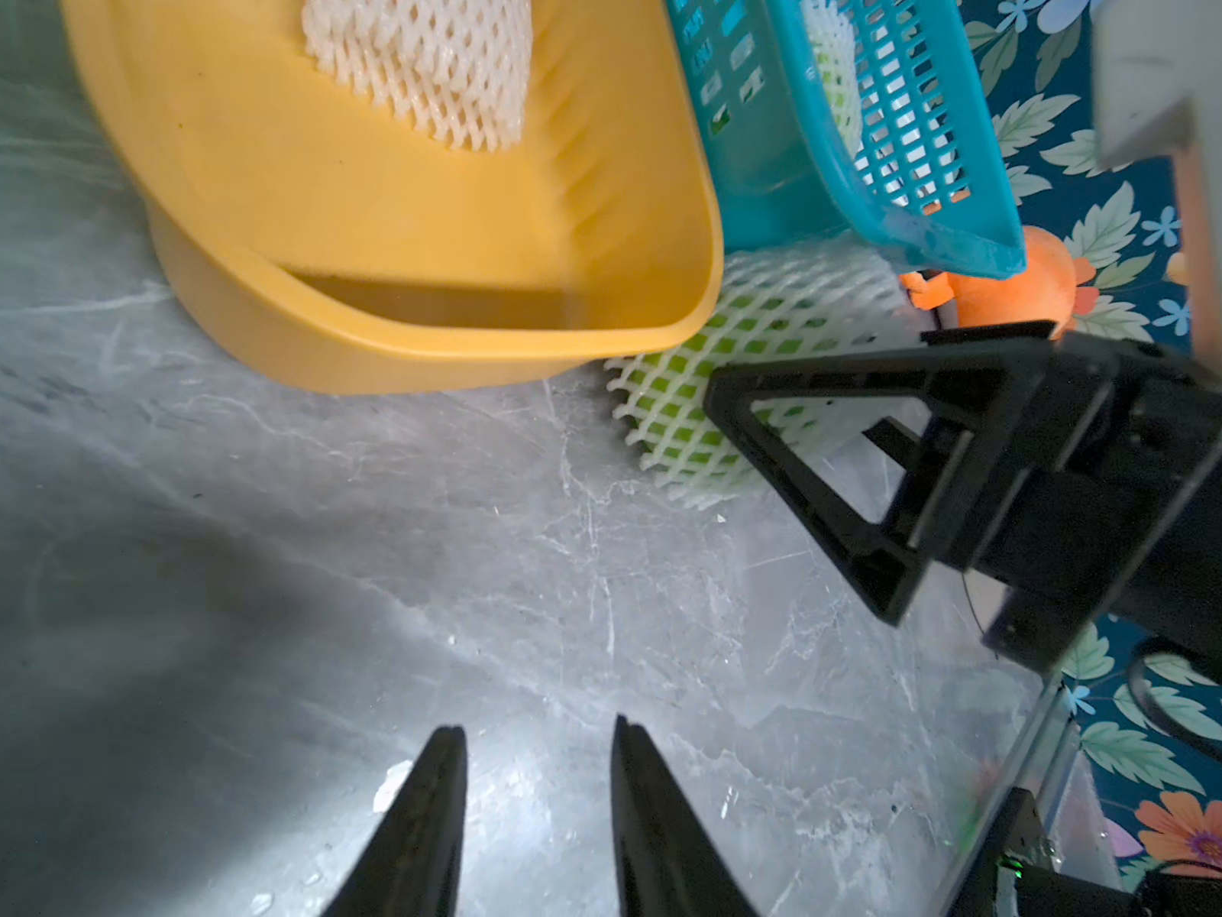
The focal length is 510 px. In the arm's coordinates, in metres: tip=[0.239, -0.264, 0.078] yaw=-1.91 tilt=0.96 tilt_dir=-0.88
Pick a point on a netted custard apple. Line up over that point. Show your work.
Netted custard apple: at (689, 393)
Spot straight below the gripper: (409, 713)
Gap right in the picture ~ 0.082 m
Gap up in the picture ~ 0.100 m
Picture right, in the arm's axes = (cos(yaw), sin(yaw)) = (cos(-1.91), sin(-1.91)) = (-0.333, -0.943)
Picture up, in the arm's axes = (-sin(yaw), cos(yaw)) = (0.943, -0.333)
Move = gap right * picture right + gap up * picture up = 0.082 * (-0.333, -0.943) + 0.100 * (0.943, -0.333) = (0.067, -0.111) m
Goal = tip + move = (0.239, -0.264) + (0.067, -0.111) = (0.306, -0.375) m
Length of the move = sqrt(0.067**2 + (-0.111)**2) = 0.130 m
Lined up to begin with (within 0.02 m)? 0.130 >= 0.02, so no
